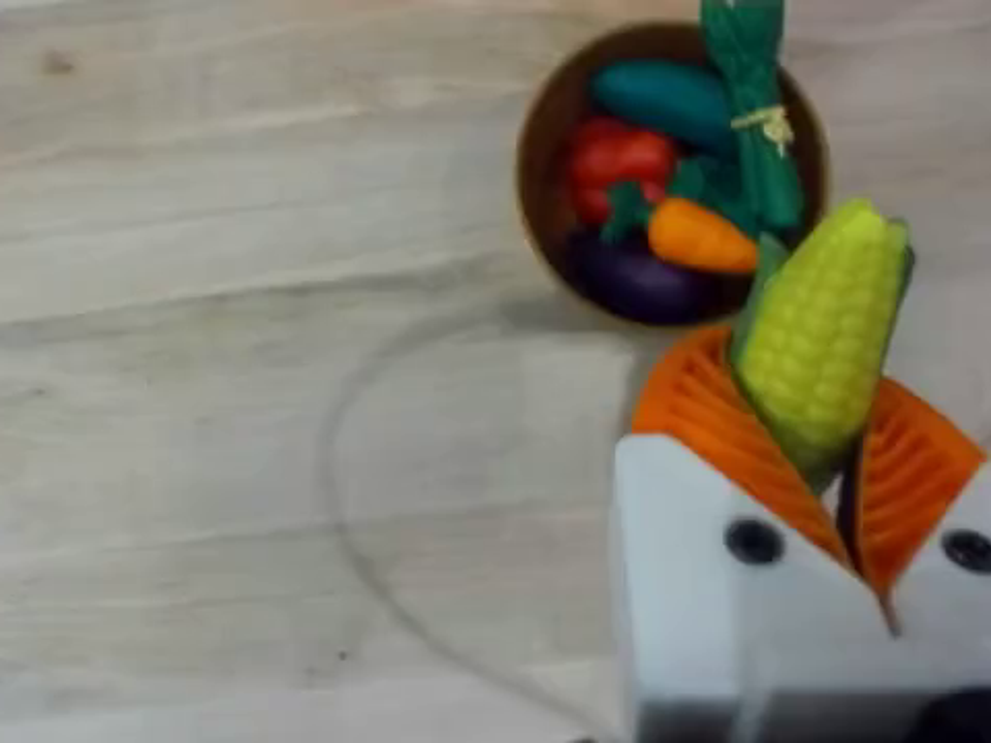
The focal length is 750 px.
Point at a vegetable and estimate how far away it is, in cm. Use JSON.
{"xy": [620, 153], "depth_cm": 39.9}
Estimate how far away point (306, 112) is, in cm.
47.1
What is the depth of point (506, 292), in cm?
44.8
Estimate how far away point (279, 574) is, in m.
0.428
